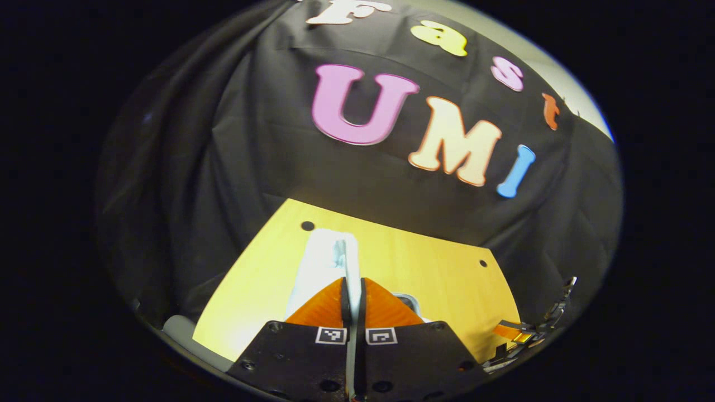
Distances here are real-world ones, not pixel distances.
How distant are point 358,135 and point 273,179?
41.0cm

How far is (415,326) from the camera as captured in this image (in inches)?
2.42

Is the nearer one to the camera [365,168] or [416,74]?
[416,74]

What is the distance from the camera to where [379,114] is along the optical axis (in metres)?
0.489

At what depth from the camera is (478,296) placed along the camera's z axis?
0.478m

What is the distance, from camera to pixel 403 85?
0.419 metres

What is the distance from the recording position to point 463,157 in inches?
21.43

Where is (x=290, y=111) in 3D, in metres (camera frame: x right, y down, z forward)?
(-0.228, -0.354, 0.504)

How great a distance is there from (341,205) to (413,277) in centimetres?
42.4

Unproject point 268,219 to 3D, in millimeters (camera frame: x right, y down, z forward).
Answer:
(-445, 91, 815)

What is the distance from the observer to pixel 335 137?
0.550 metres

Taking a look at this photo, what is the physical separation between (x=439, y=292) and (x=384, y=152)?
22.47 inches

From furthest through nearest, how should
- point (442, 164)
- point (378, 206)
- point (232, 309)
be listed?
point (378, 206)
point (442, 164)
point (232, 309)

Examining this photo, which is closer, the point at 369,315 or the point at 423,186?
the point at 369,315

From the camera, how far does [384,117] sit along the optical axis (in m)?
0.494

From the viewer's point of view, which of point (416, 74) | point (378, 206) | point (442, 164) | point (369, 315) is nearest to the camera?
point (369, 315)

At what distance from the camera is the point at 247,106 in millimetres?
483

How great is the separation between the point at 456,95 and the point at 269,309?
2.882 ft

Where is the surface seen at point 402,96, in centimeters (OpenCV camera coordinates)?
(13.8, -36.9, 44.5)

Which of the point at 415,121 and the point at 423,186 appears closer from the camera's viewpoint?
the point at 415,121

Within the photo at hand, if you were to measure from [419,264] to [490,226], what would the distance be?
1.644 feet

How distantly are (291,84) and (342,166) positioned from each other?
0.388 meters

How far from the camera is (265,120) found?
20.71 inches
